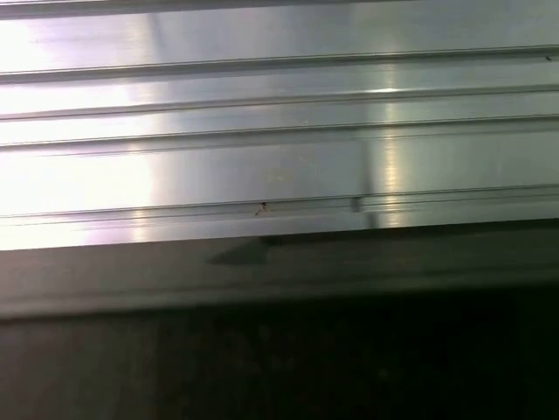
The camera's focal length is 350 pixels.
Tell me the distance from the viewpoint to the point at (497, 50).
roughly 195 millimetres
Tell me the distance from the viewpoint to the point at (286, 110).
roughly 195 millimetres
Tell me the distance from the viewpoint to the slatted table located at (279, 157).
roughly 200 millimetres
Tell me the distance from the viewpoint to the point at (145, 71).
roughly 193 millimetres
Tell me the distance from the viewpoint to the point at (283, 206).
roughly 207 millimetres
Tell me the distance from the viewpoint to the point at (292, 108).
roughly 195 millimetres
